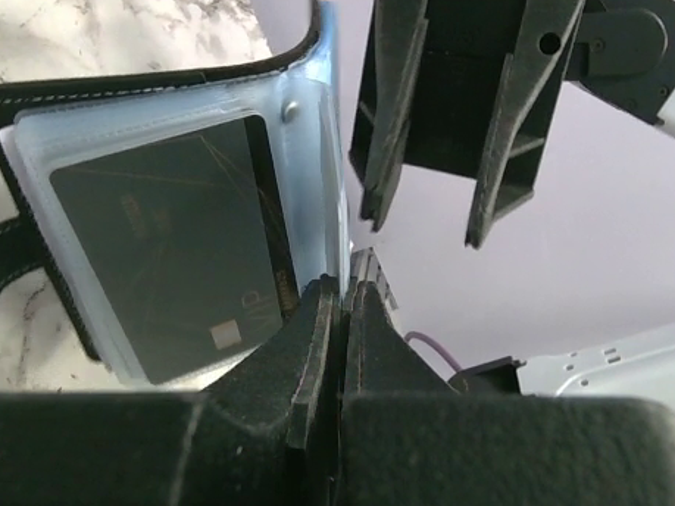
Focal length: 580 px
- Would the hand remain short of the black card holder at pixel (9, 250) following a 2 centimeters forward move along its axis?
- yes
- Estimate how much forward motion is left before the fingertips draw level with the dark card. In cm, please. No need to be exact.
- I'd say 2 centimeters.
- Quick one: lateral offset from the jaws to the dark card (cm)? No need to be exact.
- It's 5 centimeters left.
